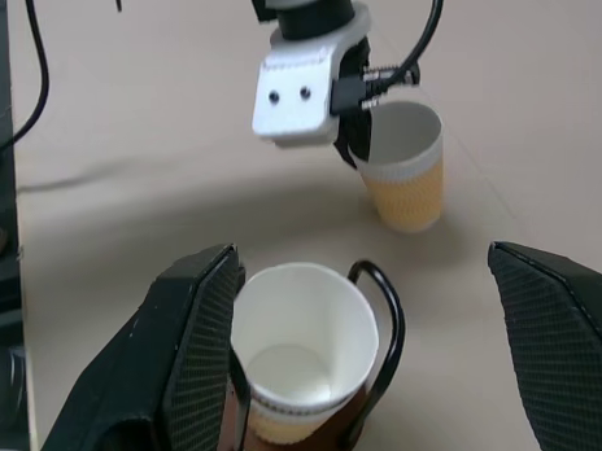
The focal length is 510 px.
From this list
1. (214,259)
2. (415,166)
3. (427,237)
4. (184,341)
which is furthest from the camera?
(427,237)

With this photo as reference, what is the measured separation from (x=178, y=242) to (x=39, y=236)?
0.102 meters

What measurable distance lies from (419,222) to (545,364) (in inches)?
12.65

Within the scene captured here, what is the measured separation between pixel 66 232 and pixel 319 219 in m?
0.195

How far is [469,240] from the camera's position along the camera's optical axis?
0.423 m

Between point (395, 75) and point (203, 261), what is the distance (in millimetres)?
213

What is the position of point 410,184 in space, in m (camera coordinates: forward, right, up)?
(0.355, 0.076, 0.029)

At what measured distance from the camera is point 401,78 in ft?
0.899

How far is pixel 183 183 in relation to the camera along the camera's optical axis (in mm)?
429

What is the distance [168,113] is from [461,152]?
278 mm

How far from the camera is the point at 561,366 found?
0.075 meters

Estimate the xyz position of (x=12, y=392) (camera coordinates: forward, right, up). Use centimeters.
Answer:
(47.3, -26.3, -15.2)

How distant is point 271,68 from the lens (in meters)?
0.286

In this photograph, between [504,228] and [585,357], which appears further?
[504,228]

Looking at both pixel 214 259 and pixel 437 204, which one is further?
pixel 437 204

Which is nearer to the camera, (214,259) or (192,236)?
(214,259)

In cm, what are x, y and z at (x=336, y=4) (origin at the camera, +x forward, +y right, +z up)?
(28.8, 2.1, 12.8)

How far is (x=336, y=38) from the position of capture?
0.286 m

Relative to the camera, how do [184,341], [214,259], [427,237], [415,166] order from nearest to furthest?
[184,341]
[214,259]
[415,166]
[427,237]

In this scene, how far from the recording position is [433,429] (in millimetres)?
331

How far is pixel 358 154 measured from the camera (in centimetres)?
34.7

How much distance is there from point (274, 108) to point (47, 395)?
226 millimetres

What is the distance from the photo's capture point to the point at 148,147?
44.7 cm
